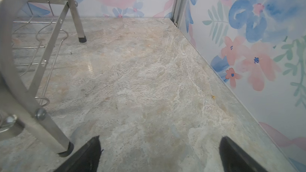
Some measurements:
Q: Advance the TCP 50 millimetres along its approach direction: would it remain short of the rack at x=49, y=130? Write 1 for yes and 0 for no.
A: 0
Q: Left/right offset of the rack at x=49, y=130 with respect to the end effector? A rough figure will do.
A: Approximately 0.10 metres to the left.
